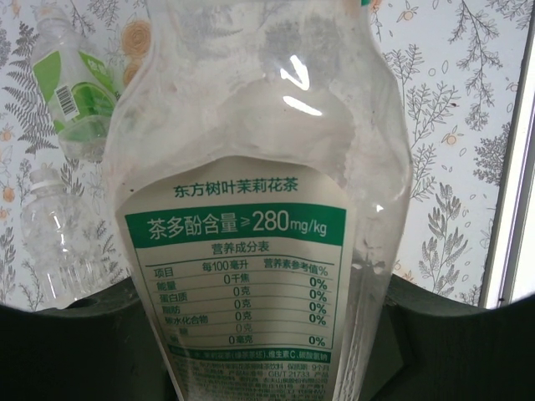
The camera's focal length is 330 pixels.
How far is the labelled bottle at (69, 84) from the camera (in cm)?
33.5
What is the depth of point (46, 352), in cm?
4.9
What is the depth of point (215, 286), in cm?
6.5
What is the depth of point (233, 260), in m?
0.063
